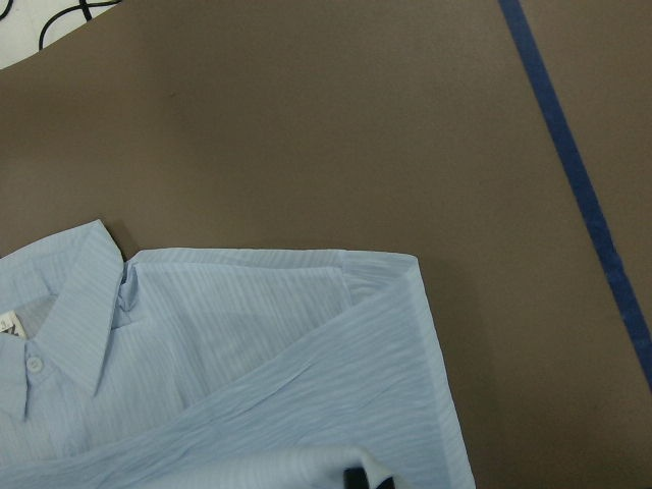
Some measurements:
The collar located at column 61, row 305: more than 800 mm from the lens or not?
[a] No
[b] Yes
a

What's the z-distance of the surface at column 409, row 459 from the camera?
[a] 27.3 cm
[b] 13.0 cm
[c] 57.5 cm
a

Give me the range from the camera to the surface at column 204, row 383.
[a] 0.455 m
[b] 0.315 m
b

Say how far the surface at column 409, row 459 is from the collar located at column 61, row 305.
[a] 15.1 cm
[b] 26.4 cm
b

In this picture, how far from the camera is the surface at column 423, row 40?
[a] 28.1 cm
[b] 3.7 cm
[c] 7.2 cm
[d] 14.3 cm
a

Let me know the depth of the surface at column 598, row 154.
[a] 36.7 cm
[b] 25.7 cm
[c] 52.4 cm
b

